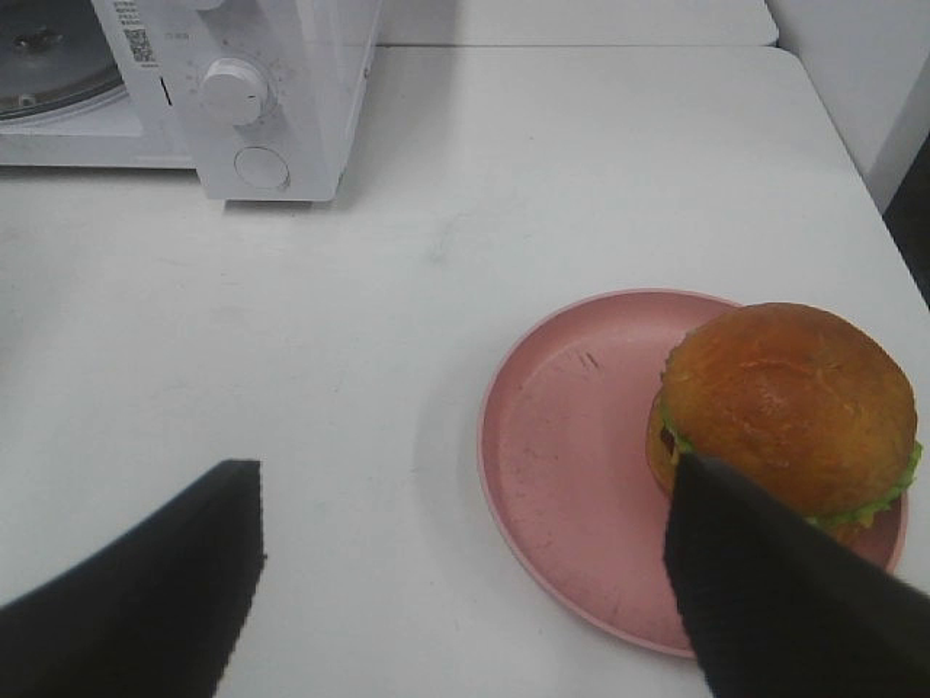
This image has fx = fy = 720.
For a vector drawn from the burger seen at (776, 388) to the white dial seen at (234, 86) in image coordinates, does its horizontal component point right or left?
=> left
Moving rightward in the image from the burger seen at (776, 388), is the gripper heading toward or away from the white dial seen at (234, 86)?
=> away from
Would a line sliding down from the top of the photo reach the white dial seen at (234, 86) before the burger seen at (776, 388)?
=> yes
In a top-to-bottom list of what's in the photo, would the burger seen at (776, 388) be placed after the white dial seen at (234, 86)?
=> yes
